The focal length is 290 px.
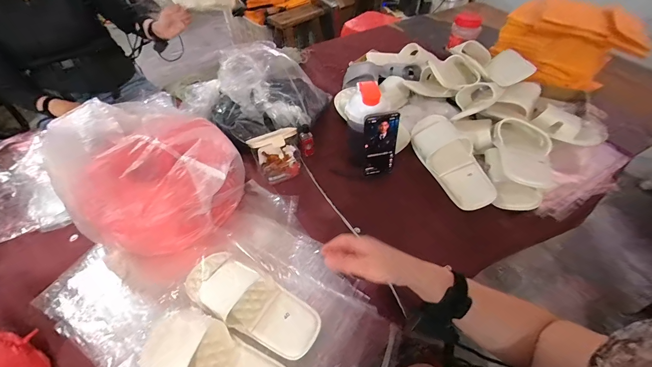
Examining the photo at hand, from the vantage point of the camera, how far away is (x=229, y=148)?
585 mm

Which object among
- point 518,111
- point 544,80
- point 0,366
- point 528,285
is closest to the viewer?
point 0,366

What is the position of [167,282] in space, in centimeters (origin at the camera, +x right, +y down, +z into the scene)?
(-27.9, 17.4, 52.0)

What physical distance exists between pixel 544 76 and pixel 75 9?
1.548 m

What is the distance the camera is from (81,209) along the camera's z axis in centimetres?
49.4

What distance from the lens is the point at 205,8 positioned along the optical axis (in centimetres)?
100.0

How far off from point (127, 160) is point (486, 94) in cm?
101.8

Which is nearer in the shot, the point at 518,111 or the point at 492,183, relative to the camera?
the point at 492,183

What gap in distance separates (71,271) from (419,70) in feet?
3.505

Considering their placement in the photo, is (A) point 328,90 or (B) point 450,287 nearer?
(B) point 450,287

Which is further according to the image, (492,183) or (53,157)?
(492,183)

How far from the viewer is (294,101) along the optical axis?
749 millimetres

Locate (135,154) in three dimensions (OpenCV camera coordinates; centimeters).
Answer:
(-32.9, -5.1, 51.0)

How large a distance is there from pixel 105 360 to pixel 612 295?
1.739m

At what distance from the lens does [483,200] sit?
0.650 metres

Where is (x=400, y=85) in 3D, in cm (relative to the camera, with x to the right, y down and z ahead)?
(22.9, -30.0, 90.2)

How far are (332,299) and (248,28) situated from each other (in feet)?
8.477

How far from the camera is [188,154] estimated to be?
54.4 cm

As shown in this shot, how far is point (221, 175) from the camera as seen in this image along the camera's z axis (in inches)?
20.41

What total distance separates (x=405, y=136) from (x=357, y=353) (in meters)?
0.522

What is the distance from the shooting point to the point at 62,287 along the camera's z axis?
54.1 centimetres

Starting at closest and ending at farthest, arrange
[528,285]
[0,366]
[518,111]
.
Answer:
[0,366] → [518,111] → [528,285]

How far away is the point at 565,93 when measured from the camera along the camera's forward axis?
88.9 centimetres
